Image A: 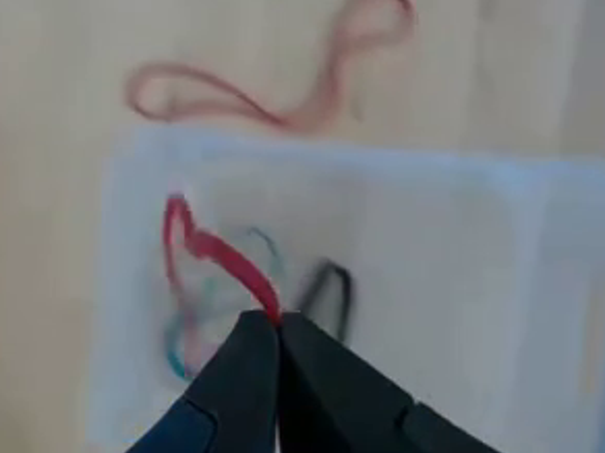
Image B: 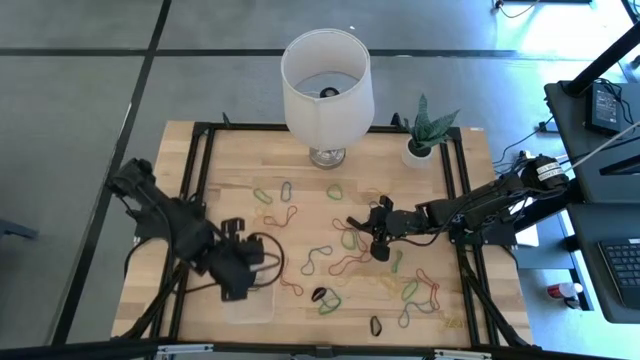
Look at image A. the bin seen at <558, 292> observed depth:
34.5 cm
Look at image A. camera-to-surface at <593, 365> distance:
34.9 cm
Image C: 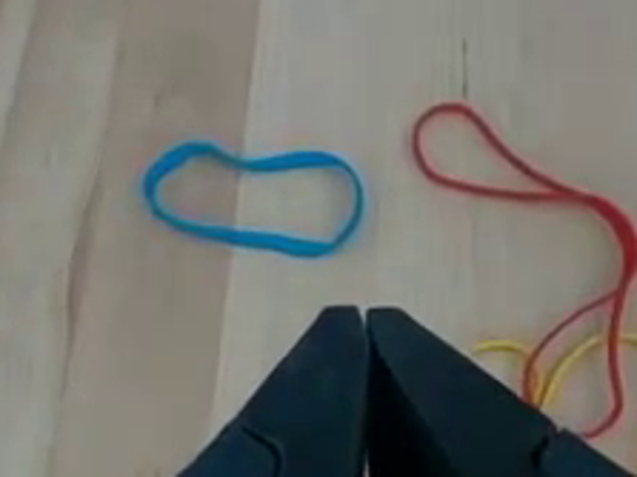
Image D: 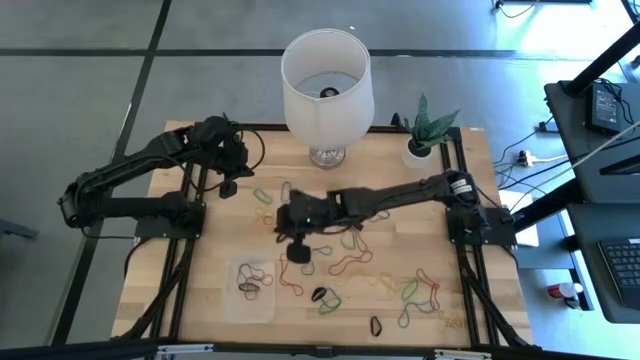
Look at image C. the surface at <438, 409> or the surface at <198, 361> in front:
the surface at <438, 409>
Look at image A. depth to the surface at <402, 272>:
33.5 cm
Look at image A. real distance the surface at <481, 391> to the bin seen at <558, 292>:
6.0 cm
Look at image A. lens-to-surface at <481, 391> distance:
34.3 cm
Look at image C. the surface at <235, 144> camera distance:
31.3 cm
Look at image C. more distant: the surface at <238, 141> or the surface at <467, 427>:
the surface at <238, 141>
